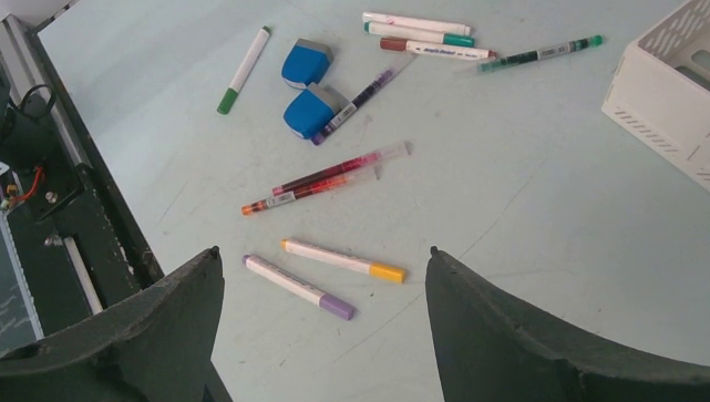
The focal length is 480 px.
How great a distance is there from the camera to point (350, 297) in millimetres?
434

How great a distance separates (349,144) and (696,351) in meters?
0.334

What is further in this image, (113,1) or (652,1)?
(113,1)

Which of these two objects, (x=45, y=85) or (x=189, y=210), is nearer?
(x=189, y=210)

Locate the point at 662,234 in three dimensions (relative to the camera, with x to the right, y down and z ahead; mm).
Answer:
(246, 27, 394)

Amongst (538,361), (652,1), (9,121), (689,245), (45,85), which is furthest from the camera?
(45,85)

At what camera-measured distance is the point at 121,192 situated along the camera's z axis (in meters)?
0.544

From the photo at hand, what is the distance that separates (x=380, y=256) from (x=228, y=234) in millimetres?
162

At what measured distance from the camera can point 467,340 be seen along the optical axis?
10.6cm

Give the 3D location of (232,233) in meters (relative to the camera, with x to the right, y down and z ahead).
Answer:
(-0.128, 0.033, 0.488)

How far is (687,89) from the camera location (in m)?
0.347

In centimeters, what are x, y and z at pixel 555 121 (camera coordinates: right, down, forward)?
(18.4, -7.4, 45.2)

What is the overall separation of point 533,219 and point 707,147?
133mm

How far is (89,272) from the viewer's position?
51.0 cm

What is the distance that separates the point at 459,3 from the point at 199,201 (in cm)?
35.6

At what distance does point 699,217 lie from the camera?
0.392m

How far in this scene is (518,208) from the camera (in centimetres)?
42.9

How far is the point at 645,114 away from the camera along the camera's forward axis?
0.400m

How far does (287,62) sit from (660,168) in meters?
0.375

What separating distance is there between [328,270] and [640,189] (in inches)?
10.91

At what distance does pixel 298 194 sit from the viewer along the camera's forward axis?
0.477 meters

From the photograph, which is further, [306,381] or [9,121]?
[9,121]

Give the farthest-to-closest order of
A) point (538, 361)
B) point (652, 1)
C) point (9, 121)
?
1. point (9, 121)
2. point (652, 1)
3. point (538, 361)
